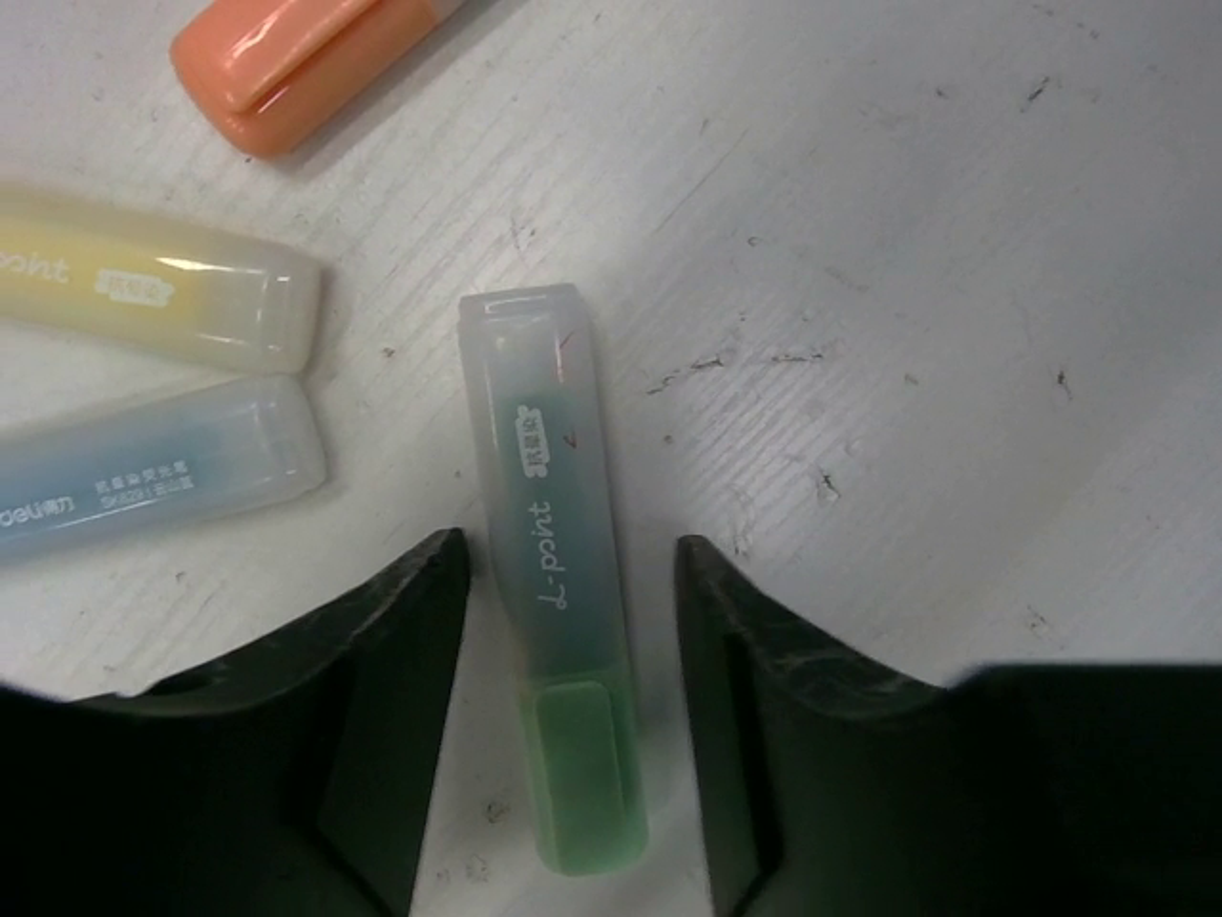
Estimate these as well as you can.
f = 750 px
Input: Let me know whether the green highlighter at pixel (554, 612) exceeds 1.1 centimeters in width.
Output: Yes.
